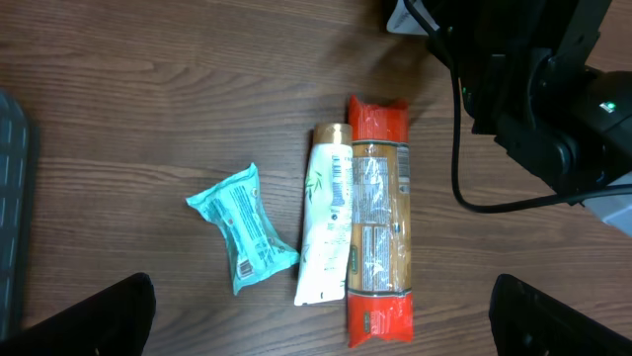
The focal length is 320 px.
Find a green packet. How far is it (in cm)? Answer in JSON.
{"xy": [229, 206], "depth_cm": 35.1}
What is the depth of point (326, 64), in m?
0.429
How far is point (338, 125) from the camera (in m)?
0.380
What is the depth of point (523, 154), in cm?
23.0
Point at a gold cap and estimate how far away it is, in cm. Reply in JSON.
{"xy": [330, 133], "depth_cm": 37.6}
